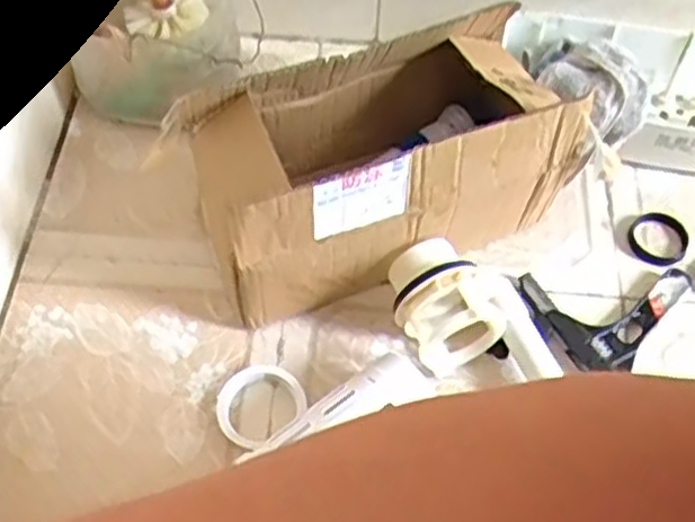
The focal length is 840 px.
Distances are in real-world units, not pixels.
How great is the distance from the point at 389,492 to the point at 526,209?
0.562m

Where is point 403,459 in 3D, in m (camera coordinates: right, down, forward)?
(0.014, 0.049, 0.206)

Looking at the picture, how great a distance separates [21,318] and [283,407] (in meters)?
0.240

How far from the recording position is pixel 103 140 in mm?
819

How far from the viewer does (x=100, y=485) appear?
64.8 cm

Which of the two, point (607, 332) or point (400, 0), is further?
point (400, 0)

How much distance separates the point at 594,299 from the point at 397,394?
23.2 cm

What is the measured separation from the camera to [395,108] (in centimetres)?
79.1

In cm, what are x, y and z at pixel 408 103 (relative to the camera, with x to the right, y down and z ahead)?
(5.7, -14.8, 78.8)

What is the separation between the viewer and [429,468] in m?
0.204

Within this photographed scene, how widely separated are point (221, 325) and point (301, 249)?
13.2 centimetres

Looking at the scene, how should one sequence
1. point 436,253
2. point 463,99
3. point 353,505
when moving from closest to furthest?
point 353,505
point 436,253
point 463,99

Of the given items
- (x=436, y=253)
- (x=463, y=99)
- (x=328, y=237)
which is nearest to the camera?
(x=328, y=237)

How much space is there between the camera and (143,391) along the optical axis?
0.687 meters

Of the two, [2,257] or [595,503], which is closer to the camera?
[595,503]

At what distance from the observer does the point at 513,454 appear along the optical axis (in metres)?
0.207

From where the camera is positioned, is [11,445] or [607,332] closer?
[11,445]

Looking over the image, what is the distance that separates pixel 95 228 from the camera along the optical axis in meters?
0.776

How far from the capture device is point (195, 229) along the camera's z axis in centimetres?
75.7

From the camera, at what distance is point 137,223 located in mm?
770

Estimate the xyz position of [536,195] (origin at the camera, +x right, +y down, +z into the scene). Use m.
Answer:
(0.162, -0.056, 0.714)

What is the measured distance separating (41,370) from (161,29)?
34.7cm
